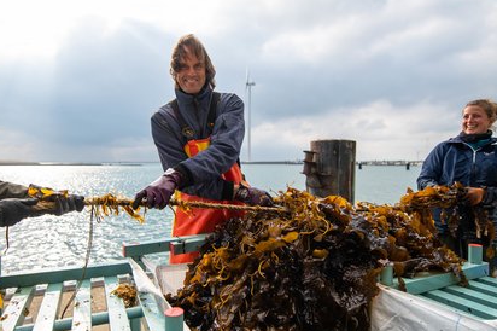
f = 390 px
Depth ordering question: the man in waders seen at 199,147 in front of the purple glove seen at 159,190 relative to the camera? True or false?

False

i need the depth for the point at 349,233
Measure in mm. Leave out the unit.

1401

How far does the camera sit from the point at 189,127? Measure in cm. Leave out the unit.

186.1

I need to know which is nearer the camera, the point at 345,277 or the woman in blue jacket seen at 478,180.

point at 345,277

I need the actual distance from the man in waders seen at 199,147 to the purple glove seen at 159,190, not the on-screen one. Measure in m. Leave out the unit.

0.402

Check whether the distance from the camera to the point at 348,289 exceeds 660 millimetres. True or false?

True

